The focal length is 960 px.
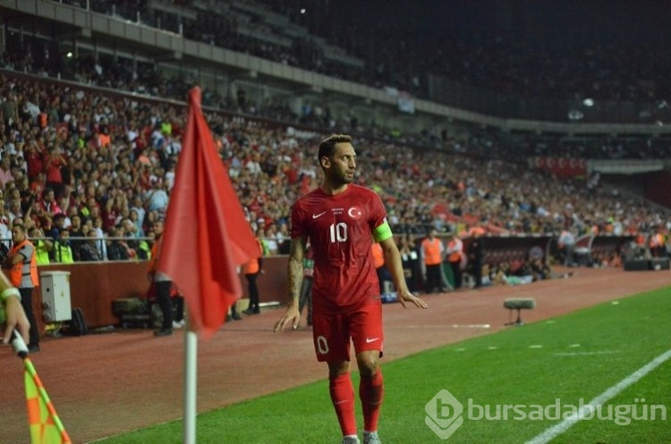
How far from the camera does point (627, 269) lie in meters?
37.5

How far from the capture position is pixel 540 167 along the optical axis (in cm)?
6869

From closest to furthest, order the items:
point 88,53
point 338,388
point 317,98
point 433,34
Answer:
point 338,388
point 88,53
point 317,98
point 433,34

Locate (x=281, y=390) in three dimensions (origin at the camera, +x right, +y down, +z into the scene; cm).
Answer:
(-60, 187, 1067)

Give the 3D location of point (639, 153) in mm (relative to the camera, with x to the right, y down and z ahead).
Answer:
(24042, -5417, 76188)

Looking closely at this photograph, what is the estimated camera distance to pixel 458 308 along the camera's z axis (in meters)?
22.5

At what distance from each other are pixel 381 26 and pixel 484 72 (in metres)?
10.6

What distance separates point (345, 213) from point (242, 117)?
3347 centimetres

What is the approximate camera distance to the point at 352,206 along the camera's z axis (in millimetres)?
6883

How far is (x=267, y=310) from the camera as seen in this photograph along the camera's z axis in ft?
78.1

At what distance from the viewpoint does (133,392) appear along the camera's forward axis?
428 inches

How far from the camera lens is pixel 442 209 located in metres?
42.2

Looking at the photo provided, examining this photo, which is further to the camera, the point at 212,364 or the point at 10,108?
the point at 10,108

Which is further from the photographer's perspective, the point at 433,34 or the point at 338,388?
the point at 433,34

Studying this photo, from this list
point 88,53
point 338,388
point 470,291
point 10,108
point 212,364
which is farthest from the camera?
point 88,53

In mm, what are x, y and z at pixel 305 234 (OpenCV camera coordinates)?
(-219, 88, 7035)

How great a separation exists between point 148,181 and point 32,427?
18867mm

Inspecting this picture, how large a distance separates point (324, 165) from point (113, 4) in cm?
2979

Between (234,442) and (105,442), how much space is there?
3.65ft

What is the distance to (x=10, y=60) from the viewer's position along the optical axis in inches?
1085

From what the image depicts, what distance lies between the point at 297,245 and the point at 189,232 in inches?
106

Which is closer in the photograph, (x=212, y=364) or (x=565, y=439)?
(x=565, y=439)

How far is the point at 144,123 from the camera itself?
2742 centimetres
